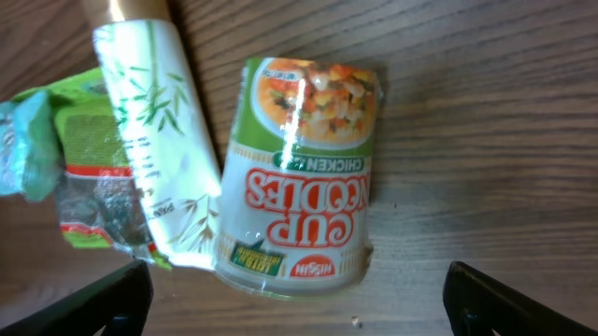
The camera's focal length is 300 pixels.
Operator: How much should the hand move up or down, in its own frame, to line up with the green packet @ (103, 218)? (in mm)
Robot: The TCP, moving up or down in the gripper frame to center on the green packet @ (103, 218), needs to go 77 millimetres down.
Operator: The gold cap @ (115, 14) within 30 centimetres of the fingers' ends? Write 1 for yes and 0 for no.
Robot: 1
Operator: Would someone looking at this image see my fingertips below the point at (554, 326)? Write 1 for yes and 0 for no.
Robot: 0.
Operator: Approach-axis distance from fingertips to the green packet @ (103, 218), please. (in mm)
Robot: The fingertips would draw even with the green packet @ (103, 218) after a forward move of 144 millimetres.
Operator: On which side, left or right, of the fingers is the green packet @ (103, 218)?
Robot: With respect to the fingers, the green packet @ (103, 218) is located on the left.
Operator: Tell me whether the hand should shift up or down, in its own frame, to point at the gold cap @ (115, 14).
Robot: In the gripper's frame, pointing straight at the gold cap @ (115, 14) requires the gripper to move up.
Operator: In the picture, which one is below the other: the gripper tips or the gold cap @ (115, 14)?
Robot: The gripper tips appear below the gold cap @ (115, 14) in the picture.
